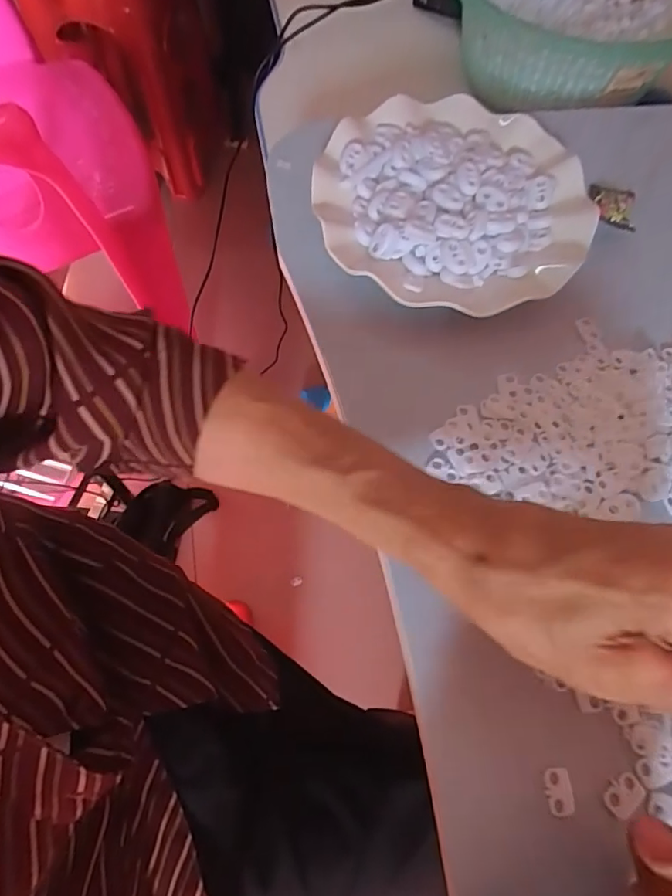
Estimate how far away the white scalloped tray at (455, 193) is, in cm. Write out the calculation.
Edges: (313, 208), (599, 210)
Actual size ≈ 18.5 cm
Size in pixels = √((599 - 313)² + (210 - 208)²) = 286 px
Focal length ≈ 540 px
Distance from the camera = focal length × actual size / size in pixels = 540 × 18.5 / 286 = 34.9 cm
